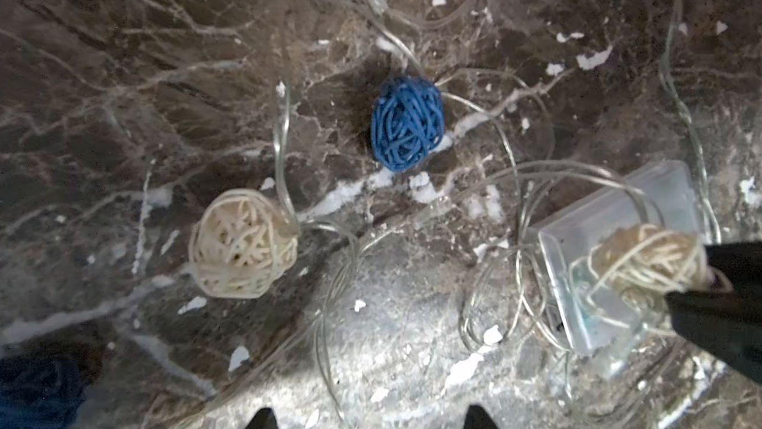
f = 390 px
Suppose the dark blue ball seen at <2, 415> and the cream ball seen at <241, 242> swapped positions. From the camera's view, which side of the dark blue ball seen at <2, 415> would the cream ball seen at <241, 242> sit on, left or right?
left

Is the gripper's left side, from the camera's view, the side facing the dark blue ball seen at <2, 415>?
yes

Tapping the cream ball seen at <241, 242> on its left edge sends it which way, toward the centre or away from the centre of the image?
toward the centre

